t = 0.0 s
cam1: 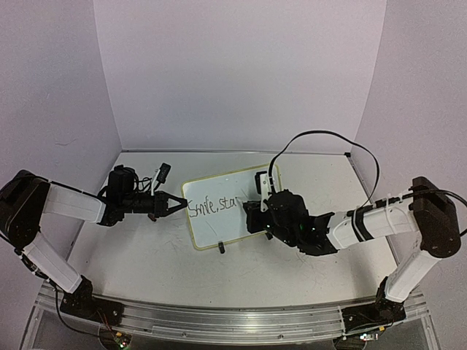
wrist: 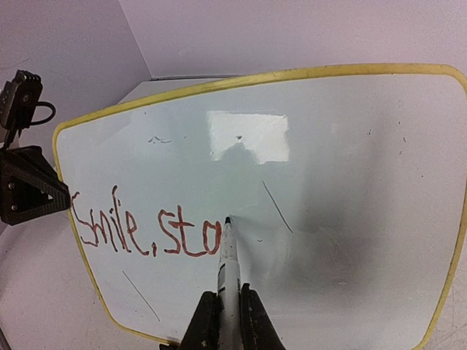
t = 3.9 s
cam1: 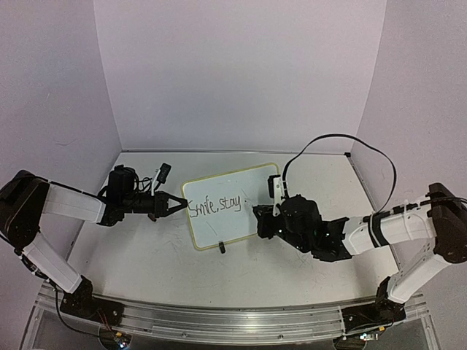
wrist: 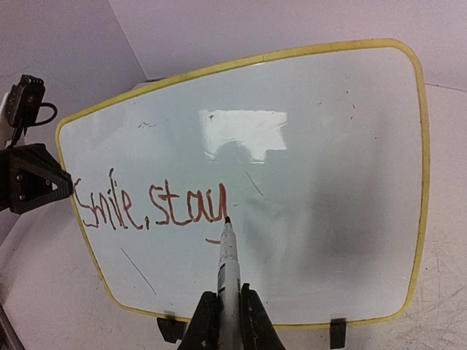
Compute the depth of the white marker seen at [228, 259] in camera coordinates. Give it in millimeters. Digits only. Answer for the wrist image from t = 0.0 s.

111

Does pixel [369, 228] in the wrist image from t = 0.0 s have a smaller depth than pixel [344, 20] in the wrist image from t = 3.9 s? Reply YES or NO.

YES.

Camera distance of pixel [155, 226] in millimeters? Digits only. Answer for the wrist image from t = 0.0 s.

164

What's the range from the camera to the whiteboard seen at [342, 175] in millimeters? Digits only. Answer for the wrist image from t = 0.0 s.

121

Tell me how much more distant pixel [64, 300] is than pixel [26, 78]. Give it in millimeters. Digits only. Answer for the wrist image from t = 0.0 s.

108

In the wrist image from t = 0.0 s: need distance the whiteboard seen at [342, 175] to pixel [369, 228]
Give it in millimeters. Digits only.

35

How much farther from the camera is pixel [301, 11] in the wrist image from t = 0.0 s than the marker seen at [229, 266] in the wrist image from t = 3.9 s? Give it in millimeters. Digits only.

309

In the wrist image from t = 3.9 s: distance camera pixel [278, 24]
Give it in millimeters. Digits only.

474

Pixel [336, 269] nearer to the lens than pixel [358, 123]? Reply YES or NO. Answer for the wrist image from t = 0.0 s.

NO.

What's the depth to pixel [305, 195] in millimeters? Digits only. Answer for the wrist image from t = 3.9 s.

153

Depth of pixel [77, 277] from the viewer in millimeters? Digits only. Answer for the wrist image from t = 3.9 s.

309

